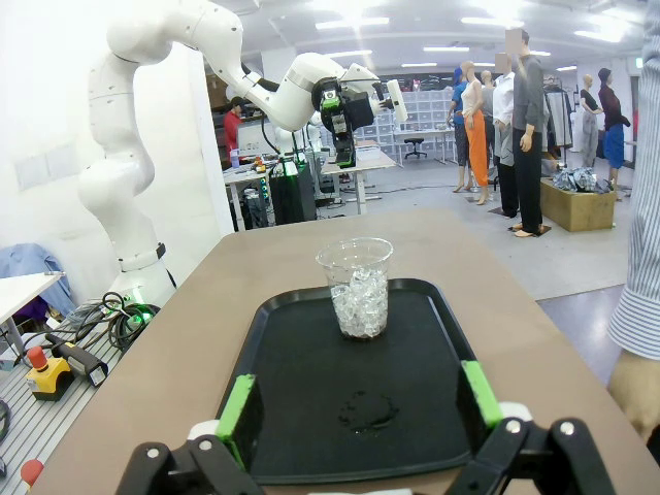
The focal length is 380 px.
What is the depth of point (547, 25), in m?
4.07
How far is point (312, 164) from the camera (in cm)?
380.5
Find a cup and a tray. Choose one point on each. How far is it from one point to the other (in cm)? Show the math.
Cup: pixel (367, 272), depth ~ 39.6 cm
Tray: pixel (358, 411), depth ~ 32.3 cm
Difference in the image plane ~ 12.6 cm
Depth difference = 39.6 - 32.3 = 7.3 cm
Total distance = sqrt(difference in the image plane**2 + depth difference**2) = sqrt(12.6**2 + 7.3**2) = 14.6 cm
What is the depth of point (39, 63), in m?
1.57
